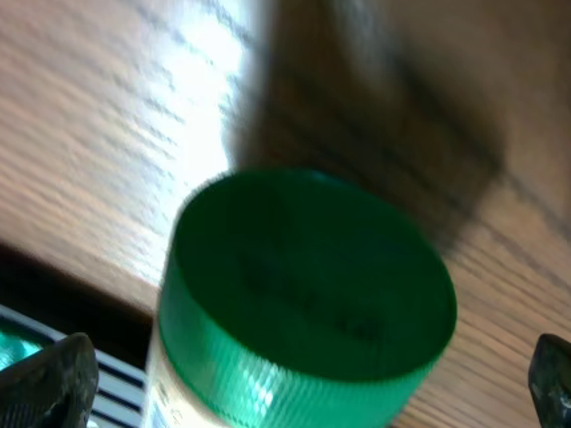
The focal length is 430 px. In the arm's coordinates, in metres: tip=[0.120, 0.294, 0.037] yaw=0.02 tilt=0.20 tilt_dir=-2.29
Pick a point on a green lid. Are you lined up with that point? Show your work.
Green lid: pixel (306, 313)
Spot straight below the gripper: (306, 374)
Offset right in the picture ≈ -0.001 m
Offset up in the picture ≈ 0.019 m
Picture right, in the arm's axes = (cos(yaw), sin(yaw)) = (cos(0.02), sin(0.02)) = (1.000, 0.020)
Picture up, in the arm's axes = (-sin(yaw), cos(yaw)) = (-0.020, 1.000)
Move = offset right · picture right + offset up · picture up = -0.001 · (1.000, 0.020) + 0.019 · (-0.020, 1.000) = (-0.001, 0.019) m
Goal = tip + move = (0.120, 0.294) + (-0.001, 0.019) = (0.119, 0.313) m
Distance to move = √((-0.001)² + 0.019²) = 0.019 m
Lined up (within 0.02 m)? 0.019 < 0.02, so yes
